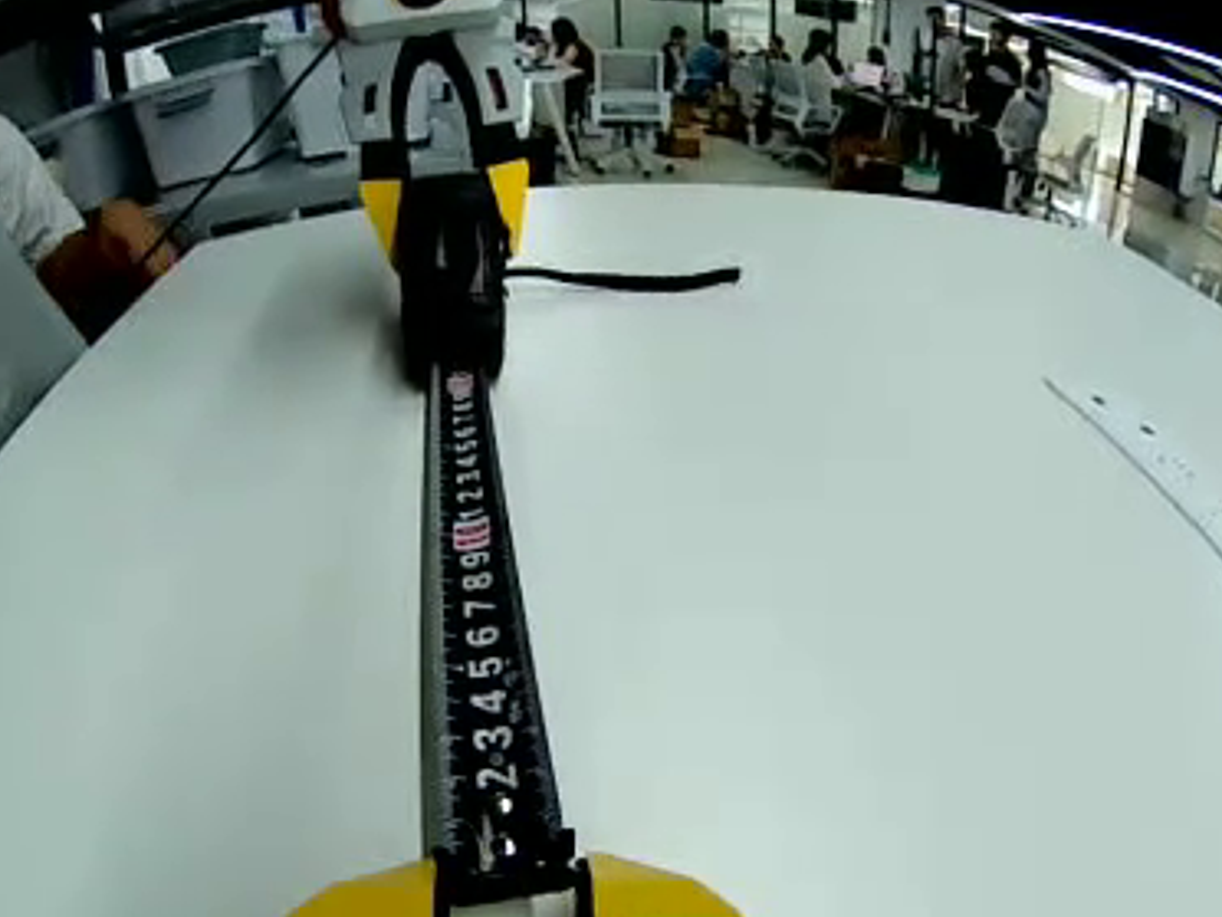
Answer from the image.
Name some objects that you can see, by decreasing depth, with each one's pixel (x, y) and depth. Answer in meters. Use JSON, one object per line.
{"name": "white office chair", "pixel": [809, 123], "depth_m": 4.055}
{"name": "white office chair", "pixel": [1059, 195], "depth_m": 3.705}
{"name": "white office chair", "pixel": [629, 96], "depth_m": 3.546}
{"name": "gray plastic storage bin", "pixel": [188, 126], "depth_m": 1.084}
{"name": "gray plastic storage bin", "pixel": [96, 152], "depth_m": 1.077}
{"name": "gray plastic storage bin", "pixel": [316, 113], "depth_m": 1.076}
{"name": "gray plastic storage bin", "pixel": [192, 54], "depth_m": 1.068}
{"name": "metal shelf", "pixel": [284, 185], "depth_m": 1.013}

